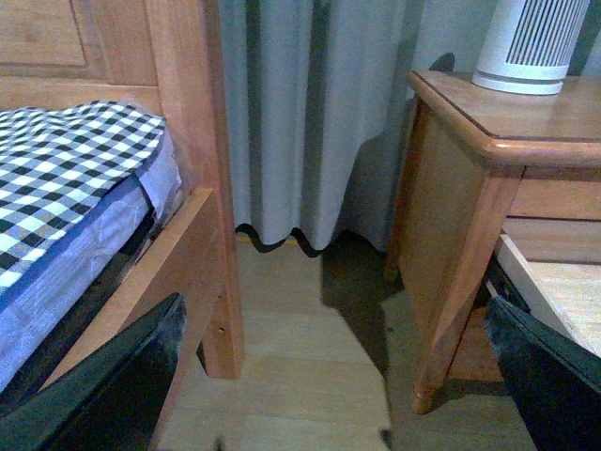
1. How far left or right should I steer the arm to line up with the checked mattress near (66, 179) (cm)? Digits only. Positive means right.
-18.4
2. Is the checked mattress near (66, 179) still farther away than 9cm along the line the tool tip is pointing? (yes/no)
Yes
